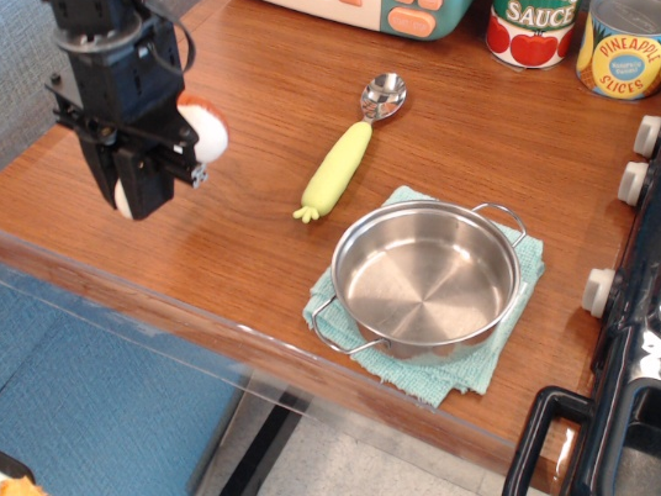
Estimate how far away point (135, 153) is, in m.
0.382
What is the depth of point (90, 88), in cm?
37.1
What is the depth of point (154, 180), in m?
0.413
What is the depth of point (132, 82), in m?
0.372
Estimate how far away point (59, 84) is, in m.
0.403
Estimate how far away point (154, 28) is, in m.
0.373
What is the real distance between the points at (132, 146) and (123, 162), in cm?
1.0
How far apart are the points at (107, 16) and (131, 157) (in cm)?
7.3
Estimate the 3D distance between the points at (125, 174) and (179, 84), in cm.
5.6
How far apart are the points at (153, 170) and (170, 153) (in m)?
0.016
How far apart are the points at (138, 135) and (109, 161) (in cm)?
3.3
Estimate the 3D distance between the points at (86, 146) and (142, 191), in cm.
3.8
